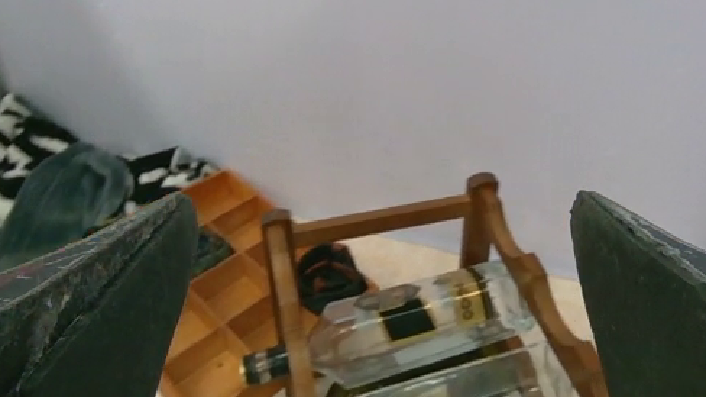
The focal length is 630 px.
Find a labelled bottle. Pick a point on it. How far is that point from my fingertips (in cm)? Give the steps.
Where the fingertips would meet: pixel (384, 204), depth ≈ 14.9 cm
Labelled bottle: pixel (394, 329), depth ≈ 56.8 cm
Forward = object depth − fingertip depth = 56.8 − 14.9 = 41.9 cm
Right of the fingertips ≈ -0.2 cm
Down from the fingertips ≈ 17.2 cm
Straight-line distance = √(forward² + right² + down²) = √(41.9² + (-0.2)² + 17.2²) = 45.3 cm
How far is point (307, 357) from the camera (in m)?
0.47
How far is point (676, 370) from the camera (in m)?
0.10
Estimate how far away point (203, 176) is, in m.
0.97
